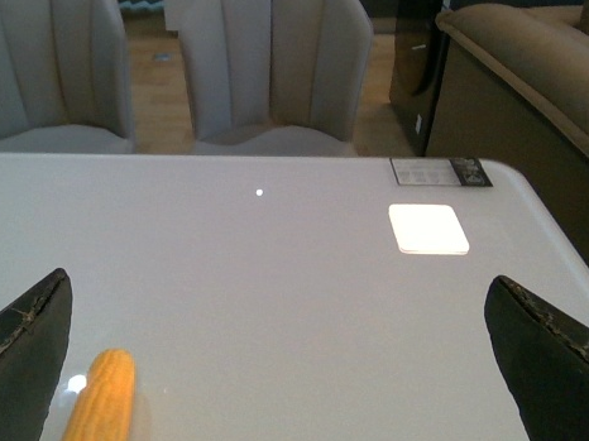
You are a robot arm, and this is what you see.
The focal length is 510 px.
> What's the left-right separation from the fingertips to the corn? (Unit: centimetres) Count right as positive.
-11.2
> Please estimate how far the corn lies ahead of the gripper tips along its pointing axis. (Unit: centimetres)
16.0
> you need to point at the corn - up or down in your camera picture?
down
